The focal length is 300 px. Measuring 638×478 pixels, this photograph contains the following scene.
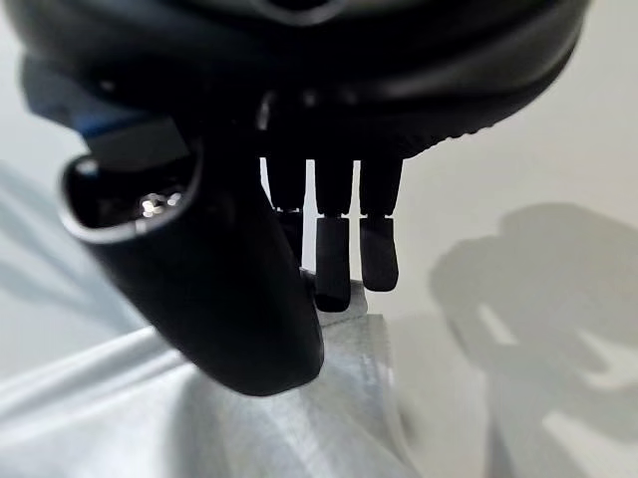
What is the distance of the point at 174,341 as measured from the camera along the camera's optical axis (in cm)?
7.3

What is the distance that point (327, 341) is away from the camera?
0.155m

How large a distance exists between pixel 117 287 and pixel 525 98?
104 mm

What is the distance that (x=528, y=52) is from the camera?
62 mm

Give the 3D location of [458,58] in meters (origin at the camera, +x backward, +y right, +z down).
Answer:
(-0.058, 0.027, -0.037)

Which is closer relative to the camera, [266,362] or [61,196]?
[61,196]

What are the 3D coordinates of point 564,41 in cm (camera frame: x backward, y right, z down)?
(-6.7, 5.6, -4.7)

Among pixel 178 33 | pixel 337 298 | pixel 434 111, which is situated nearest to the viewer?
pixel 178 33

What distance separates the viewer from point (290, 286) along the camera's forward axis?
7.4 cm

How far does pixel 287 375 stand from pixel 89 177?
6.8 centimetres

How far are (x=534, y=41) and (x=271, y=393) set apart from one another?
108mm

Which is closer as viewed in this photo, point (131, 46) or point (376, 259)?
point (131, 46)

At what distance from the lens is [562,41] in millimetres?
66

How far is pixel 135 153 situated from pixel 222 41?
0.025 meters

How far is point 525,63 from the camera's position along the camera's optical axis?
6.5 cm

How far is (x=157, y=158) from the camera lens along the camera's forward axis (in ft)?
0.183

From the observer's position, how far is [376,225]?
142 millimetres

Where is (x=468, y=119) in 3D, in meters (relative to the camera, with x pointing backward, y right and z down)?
(-0.073, 0.036, -0.031)

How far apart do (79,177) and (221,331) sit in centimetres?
4.3

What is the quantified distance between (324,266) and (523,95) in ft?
0.289

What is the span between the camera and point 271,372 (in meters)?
0.083

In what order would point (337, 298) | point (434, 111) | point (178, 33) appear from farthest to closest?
point (337, 298)
point (434, 111)
point (178, 33)
